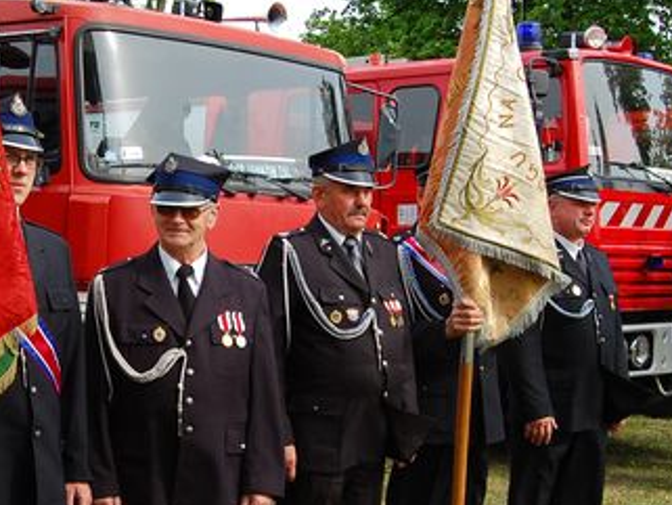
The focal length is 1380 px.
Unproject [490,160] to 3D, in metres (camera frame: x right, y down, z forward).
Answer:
(0.60, -0.36, 5.58)

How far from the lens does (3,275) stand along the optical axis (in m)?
3.88

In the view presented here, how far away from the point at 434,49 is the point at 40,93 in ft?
42.3

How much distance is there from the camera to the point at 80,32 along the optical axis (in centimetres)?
637

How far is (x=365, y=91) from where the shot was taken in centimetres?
842

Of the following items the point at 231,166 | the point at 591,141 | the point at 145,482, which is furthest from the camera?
the point at 591,141

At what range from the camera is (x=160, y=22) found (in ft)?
22.0

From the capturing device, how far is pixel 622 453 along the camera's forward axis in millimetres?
11108

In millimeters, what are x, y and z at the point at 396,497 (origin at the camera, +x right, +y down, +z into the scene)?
(244, 1003, 5734)

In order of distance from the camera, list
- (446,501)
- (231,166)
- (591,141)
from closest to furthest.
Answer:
(446,501) < (231,166) < (591,141)

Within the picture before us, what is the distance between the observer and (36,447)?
13.2 feet

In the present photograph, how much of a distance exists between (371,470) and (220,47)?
2.74m

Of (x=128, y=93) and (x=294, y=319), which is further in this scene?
(x=128, y=93)

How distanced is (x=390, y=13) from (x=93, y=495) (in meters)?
16.1

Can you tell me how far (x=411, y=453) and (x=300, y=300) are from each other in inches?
30.3

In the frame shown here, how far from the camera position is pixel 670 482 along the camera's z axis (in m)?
9.89

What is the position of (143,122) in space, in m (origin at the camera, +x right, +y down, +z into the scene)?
(-0.91, -0.61, 6.48)

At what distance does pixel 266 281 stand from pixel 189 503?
0.96m

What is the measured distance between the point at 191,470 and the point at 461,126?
6.36 feet

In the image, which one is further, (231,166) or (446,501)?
(231,166)

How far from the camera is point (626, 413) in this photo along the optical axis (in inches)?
263

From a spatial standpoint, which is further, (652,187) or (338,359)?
(652,187)

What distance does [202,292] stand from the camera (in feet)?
14.7
